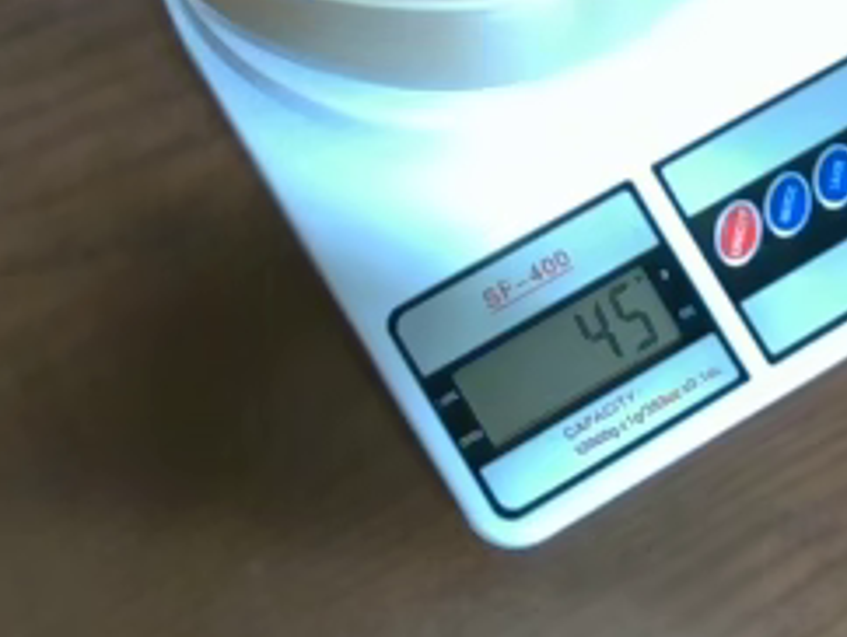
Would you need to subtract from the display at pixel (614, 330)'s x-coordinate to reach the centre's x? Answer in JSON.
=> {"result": "yes"}
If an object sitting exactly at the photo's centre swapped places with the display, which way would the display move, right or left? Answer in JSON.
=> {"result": "left"}
